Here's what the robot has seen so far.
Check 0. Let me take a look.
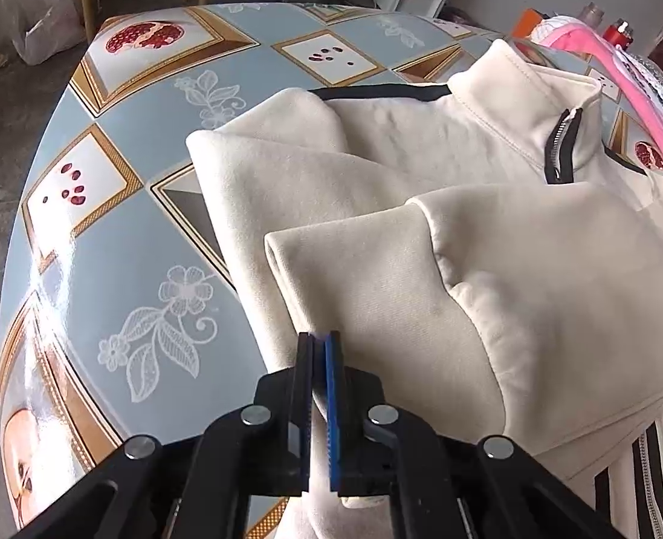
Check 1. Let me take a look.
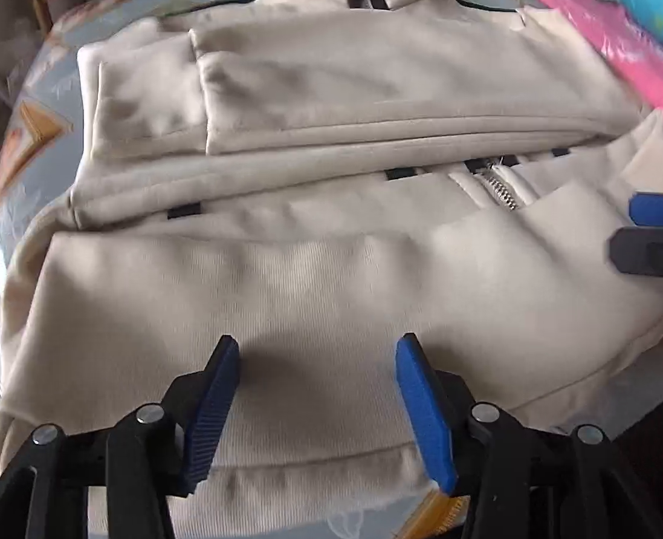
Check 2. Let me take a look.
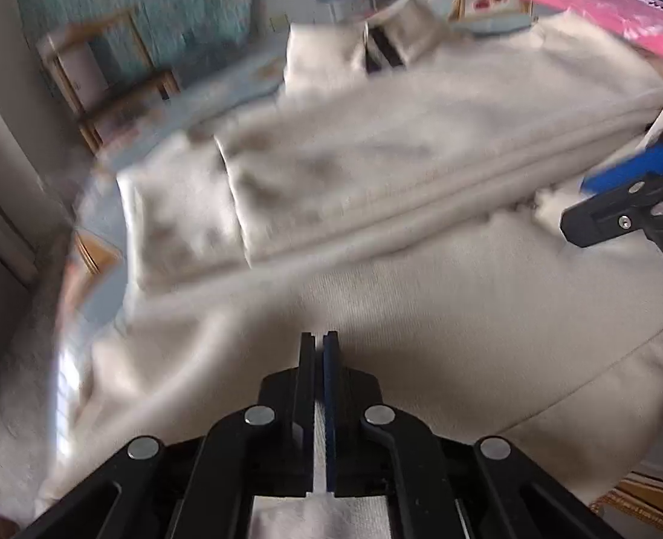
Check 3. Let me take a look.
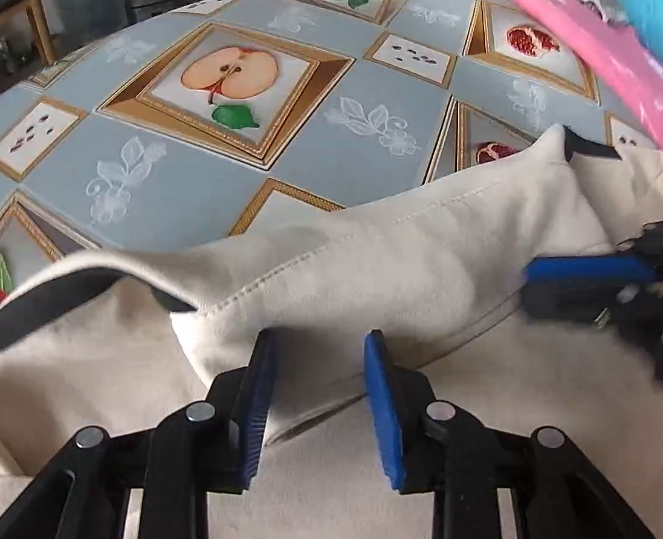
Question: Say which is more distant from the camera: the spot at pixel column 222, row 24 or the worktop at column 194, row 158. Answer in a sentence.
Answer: Of the pair the spot at pixel column 222, row 24 and the worktop at column 194, row 158, the one farther out is the spot at pixel column 222, row 24.

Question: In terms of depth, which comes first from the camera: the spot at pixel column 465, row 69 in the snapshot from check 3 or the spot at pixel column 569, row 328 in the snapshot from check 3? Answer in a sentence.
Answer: The nearer to the camera, of the spot at pixel column 465, row 69 in the snapshot from check 3 and the spot at pixel column 569, row 328 in the snapshot from check 3, is the spot at pixel column 569, row 328 in the snapshot from check 3.

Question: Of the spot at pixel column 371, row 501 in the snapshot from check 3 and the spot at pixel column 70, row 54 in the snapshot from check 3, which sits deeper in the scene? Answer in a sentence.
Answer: Measured from the camera, the farther of the spot at pixel column 371, row 501 in the snapshot from check 3 and the spot at pixel column 70, row 54 in the snapshot from check 3 is the spot at pixel column 70, row 54 in the snapshot from check 3.

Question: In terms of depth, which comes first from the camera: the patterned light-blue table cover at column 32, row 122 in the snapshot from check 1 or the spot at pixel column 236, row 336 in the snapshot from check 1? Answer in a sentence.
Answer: Weighing the patterned light-blue table cover at column 32, row 122 in the snapshot from check 1 against the spot at pixel column 236, row 336 in the snapshot from check 1 for camera distance, the nearer is the spot at pixel column 236, row 336 in the snapshot from check 1.

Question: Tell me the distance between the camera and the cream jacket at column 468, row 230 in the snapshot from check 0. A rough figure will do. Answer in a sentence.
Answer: The cream jacket at column 468, row 230 in the snapshot from check 0 lies at roughly 167 mm from the camera.

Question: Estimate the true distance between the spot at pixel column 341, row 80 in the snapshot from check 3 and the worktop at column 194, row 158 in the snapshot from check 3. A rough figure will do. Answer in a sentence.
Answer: The segment joining the spot at pixel column 341, row 80 in the snapshot from check 3 and the worktop at column 194, row 158 in the snapshot from check 3 has a length of 116 mm.

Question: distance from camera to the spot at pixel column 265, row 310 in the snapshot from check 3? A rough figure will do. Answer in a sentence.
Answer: The spot at pixel column 265, row 310 in the snapshot from check 3 appears at a camera distance of 114 mm.

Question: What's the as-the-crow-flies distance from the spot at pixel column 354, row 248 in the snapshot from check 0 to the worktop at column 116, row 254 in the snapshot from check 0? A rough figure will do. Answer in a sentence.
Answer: The distance of the spot at pixel column 354, row 248 in the snapshot from check 0 from the worktop at column 116, row 254 in the snapshot from check 0 is about 101 mm.

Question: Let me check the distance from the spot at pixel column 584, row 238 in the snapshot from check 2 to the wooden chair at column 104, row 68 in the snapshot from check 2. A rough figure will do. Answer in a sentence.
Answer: The actual distance between the spot at pixel column 584, row 238 in the snapshot from check 2 and the wooden chair at column 104, row 68 in the snapshot from check 2 is close to 2018 mm.

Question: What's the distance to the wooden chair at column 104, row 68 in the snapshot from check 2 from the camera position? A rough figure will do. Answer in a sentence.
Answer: From the lens, the wooden chair at column 104, row 68 in the snapshot from check 2 is about 1395 mm away.

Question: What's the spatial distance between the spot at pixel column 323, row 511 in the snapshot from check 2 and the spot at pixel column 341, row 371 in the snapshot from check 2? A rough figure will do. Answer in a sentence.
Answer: The Euclidean distance from the spot at pixel column 323, row 511 in the snapshot from check 2 to the spot at pixel column 341, row 371 in the snapshot from check 2 measures 47 mm.

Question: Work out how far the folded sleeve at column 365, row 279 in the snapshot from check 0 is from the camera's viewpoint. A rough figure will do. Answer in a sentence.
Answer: From the lens, the folded sleeve at column 365, row 279 in the snapshot from check 0 is about 143 mm away.

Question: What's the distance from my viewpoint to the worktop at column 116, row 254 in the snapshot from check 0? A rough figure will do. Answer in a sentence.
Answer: The distance between the lens and the worktop at column 116, row 254 in the snapshot from check 0 is 141 mm.

